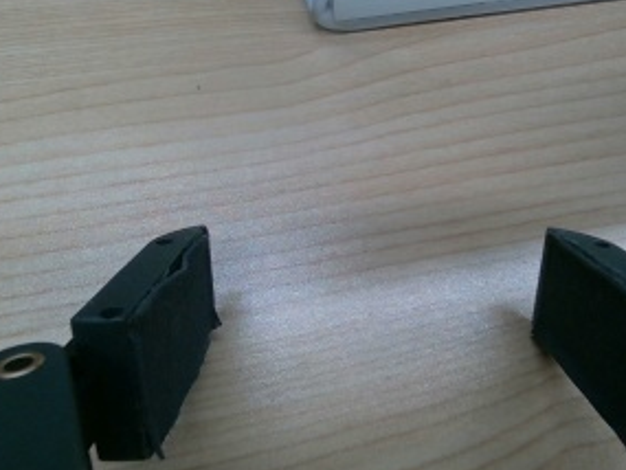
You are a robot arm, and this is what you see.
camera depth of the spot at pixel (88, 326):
6.2 centimeters
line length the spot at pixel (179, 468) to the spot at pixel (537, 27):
16.0 centimeters
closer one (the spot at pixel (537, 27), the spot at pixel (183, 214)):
The spot at pixel (183, 214)
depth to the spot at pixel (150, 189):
12.4 centimeters
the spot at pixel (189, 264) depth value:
8.0 centimeters
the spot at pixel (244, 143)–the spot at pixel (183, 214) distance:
2.6 centimeters
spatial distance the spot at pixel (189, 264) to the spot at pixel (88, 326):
2.1 centimeters
